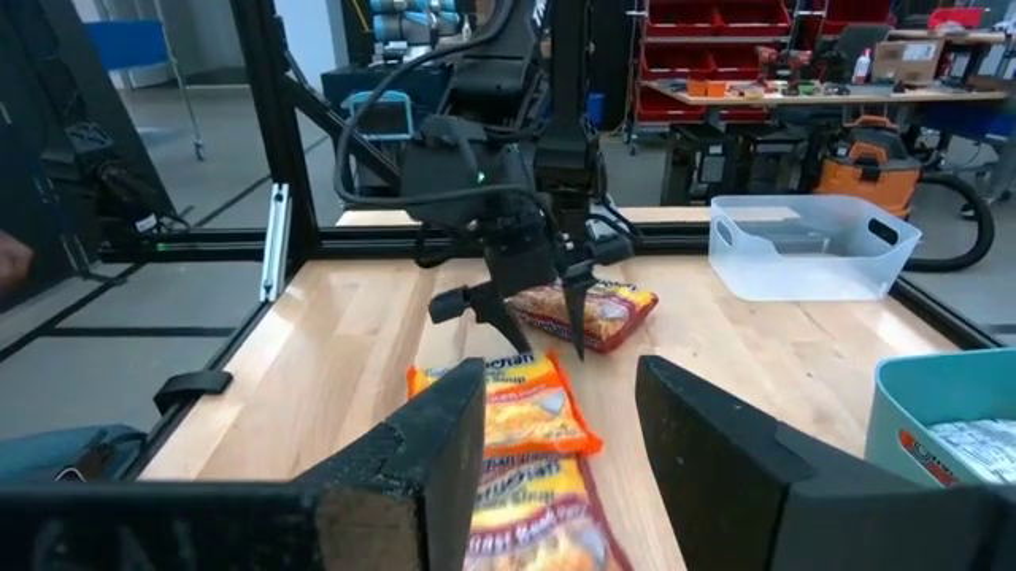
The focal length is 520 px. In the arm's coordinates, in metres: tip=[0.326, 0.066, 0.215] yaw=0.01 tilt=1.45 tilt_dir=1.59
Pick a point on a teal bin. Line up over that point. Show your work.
Teal bin: at (950, 387)
Going straight down, the gripper lands: below the picture
Error right in the picture ≈ 0.287 m
Error up in the picture ≈ 0.197 m
Picture right, in the arm's axes = (cos(yaw), sin(yaw)) = (cos(0.01), sin(0.01)) = (1.000, 0.010)
Picture up, in the arm's axes = (-sin(yaw), cos(yaw)) = (-0.010, 1.000)
Move = error right × picture right + error up × picture up = 0.287 × (1.000, 0.010) + 0.197 × (-0.010, 1.000) = (0.285, 0.200) m
Goal = tip + move = (0.326, 0.066) + (0.285, 0.200) = (0.611, 0.266) m
Length of the move = √(0.285² + 0.200²) = 0.348 m
Lined up before moving (within 0.02 m)? 0.348 ≥ 0.02, so no
